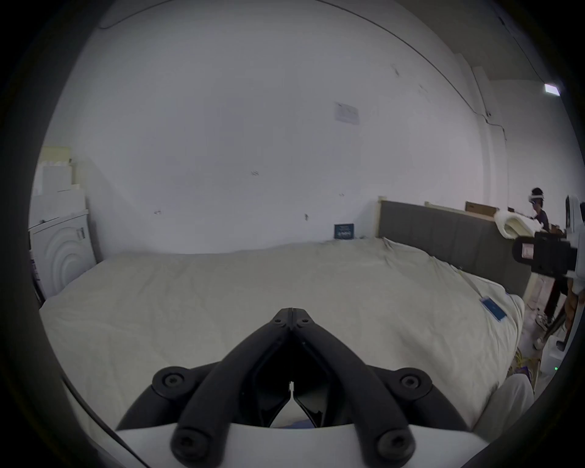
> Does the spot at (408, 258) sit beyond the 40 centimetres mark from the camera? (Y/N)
Y
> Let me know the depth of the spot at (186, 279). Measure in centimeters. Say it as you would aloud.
Sixty-two centimetres
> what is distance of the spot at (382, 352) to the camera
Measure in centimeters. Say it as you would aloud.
Thirty-two centimetres
